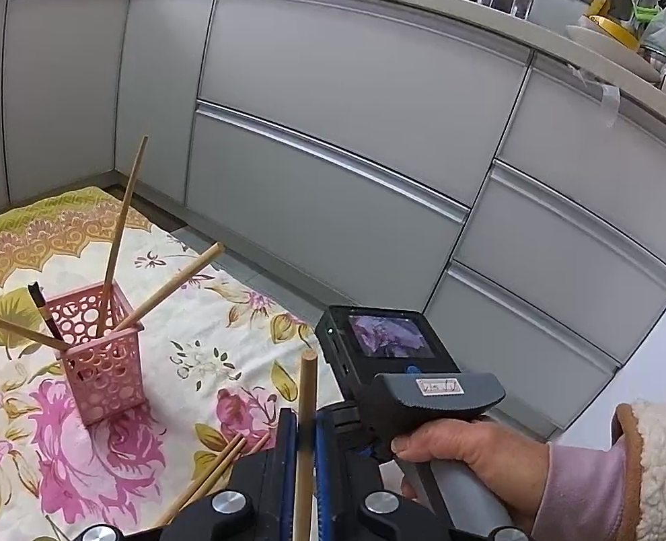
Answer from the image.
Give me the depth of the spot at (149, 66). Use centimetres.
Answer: ~102.8 cm
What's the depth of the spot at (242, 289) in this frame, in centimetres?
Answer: ~53.6 cm
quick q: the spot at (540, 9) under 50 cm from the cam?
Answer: No
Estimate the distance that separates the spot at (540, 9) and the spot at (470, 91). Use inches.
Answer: ~25.5 in
